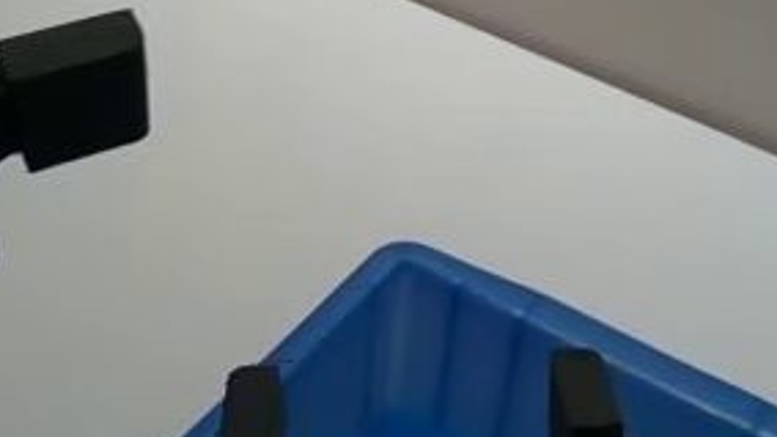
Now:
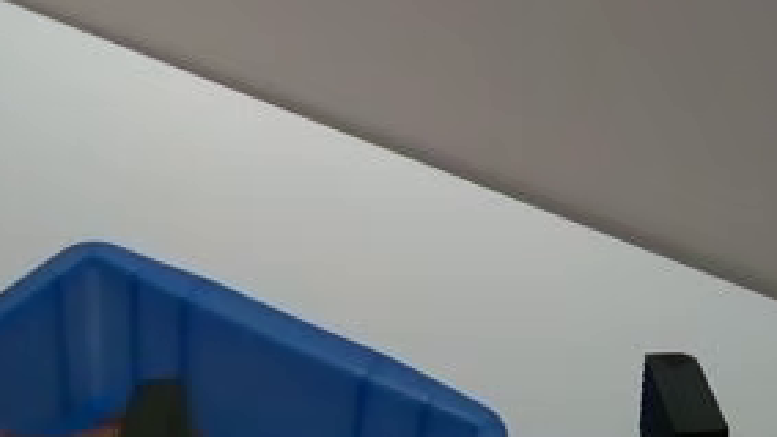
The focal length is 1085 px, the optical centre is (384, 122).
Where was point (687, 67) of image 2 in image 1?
out of view
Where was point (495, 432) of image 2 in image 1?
out of view
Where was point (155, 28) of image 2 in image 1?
out of view
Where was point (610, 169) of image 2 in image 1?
out of view
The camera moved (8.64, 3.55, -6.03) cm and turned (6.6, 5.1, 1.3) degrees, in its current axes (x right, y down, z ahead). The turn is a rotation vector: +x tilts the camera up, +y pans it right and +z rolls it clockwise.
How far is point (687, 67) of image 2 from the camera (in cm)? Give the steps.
Match in image 1: out of view, so can't triangulate
Depth by eye ~ 53.1 cm
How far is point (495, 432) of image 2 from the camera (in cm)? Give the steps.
Match in image 1: out of view, so can't triangulate
Depth by eye ~ 34.5 cm
